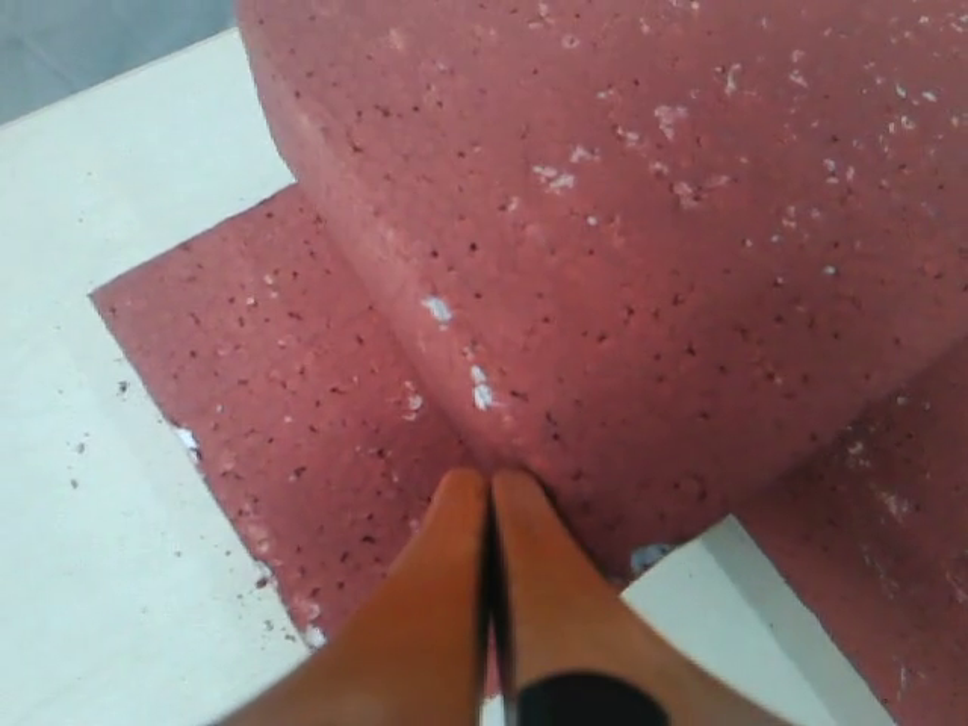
Does the hand have to go higher or lower in its camera image to point at the top brick at [682, 227]?
up
Tell me the along-axis distance from the gripper's tips to the top brick at [682, 227]. In m, please. Roughly is fine.
0.02 meters
Which way should the end effector shift to line up with the top brick at [682, 227], left or right?
right
